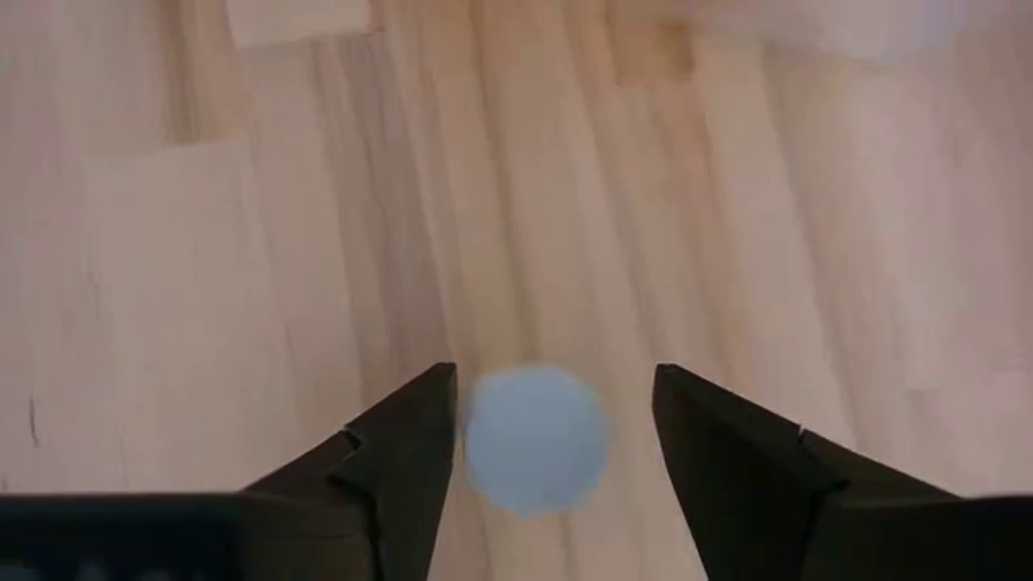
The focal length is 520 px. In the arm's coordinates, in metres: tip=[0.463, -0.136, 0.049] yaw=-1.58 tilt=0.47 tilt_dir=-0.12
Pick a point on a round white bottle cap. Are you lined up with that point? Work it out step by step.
Round white bottle cap: pixel (536, 436)
Going straight down, the gripper lands at: (563, 381)
Gap right in the image ≈ -0.007 m
Gap up in the image ≈ -0.009 m
Image right, in the arm's axes = (cos(yaw), sin(yaw)) = (cos(-1.58), sin(-1.58)) = (-0.009, -1.000)
Image up, in the arm's axes = (-sin(yaw), cos(yaw)) = (1.000, -0.009)
Move = gap right × image right + gap up × image up = -0.007 × (-0.009, -1.000) + (-0.009) × (1.000, -0.009) = (-0.009, 0.007) m
Goal = tip + move = (0.463, -0.136) + (-0.009, 0.007) = (0.454, -0.129) m
Length of the move = √((-0.009)² + 0.007²) = 0.011 m
Lined up (within 0.02 m)? 0.011 < 0.02, so yes
